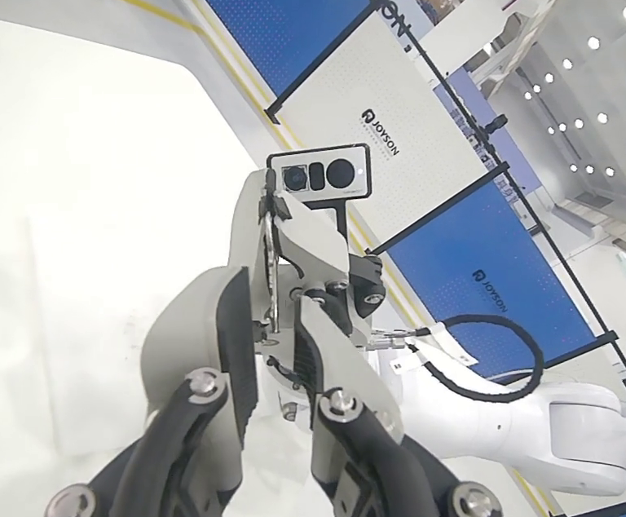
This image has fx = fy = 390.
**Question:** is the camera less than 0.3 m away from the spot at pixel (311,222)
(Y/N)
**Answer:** Y

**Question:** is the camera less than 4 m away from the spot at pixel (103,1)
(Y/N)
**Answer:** Y

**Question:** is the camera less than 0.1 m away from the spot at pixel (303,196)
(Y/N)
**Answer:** N

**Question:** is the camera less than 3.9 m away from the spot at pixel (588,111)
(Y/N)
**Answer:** N

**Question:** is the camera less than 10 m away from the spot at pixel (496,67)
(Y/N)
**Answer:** Y

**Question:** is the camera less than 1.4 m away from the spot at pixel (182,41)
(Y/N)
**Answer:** N

